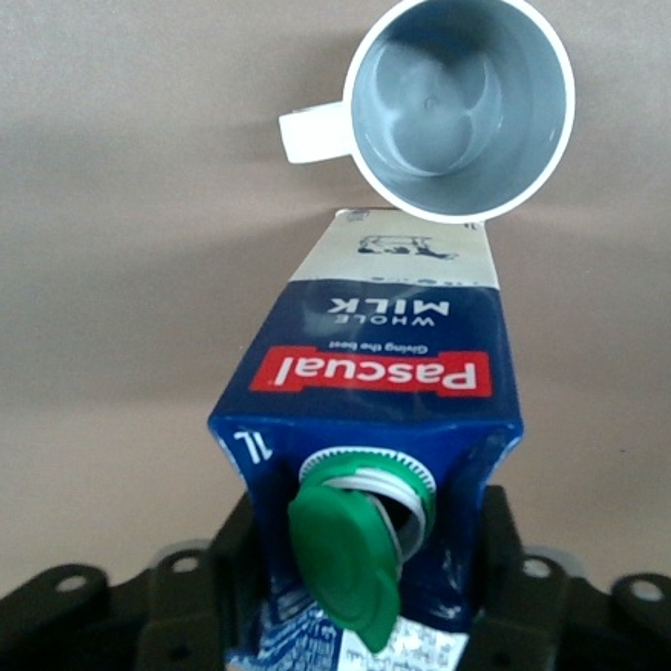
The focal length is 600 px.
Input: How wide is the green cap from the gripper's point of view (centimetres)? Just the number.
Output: 2.5
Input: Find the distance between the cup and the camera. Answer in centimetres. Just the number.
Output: 29.3
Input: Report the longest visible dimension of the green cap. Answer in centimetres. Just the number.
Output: 3.6
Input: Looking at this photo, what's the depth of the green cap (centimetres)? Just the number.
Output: 11.8
